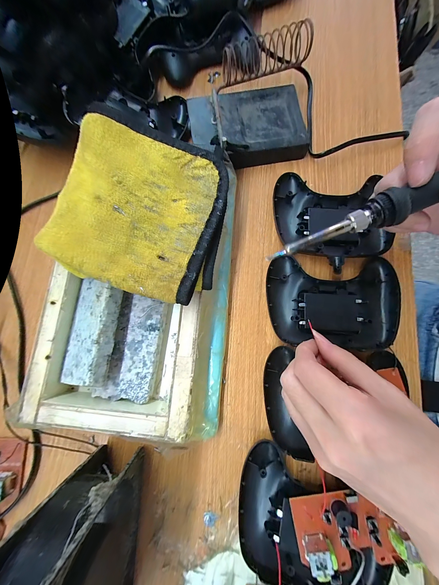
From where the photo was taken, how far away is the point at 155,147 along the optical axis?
0.18 meters

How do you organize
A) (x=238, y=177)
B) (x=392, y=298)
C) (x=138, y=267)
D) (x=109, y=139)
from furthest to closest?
(x=238, y=177), (x=392, y=298), (x=109, y=139), (x=138, y=267)

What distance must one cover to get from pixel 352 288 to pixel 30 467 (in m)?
0.35

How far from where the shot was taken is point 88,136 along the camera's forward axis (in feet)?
0.57

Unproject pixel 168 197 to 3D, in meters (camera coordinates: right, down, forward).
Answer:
(-0.045, -0.083, 0.180)

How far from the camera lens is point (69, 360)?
17.9 cm

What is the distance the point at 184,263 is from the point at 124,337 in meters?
0.09

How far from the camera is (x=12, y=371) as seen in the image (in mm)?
201

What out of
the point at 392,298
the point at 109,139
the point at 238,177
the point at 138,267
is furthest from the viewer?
the point at 238,177

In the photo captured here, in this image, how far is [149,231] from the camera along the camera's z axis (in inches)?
6.74

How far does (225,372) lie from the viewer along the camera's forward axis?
0.666 feet

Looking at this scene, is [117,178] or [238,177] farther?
[238,177]

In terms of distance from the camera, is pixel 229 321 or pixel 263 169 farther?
pixel 263 169

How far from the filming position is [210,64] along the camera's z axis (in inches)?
10.56

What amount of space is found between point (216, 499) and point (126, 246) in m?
0.23

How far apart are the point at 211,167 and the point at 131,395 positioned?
20.8 cm

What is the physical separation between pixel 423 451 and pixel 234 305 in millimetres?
156

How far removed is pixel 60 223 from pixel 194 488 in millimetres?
252

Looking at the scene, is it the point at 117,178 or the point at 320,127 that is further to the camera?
the point at 320,127

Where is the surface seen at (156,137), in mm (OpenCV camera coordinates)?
(-55, -137, 182)

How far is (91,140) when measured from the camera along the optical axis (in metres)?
0.17

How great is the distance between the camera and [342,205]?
0.726 feet

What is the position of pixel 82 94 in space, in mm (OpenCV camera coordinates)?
(-147, -211, 221)
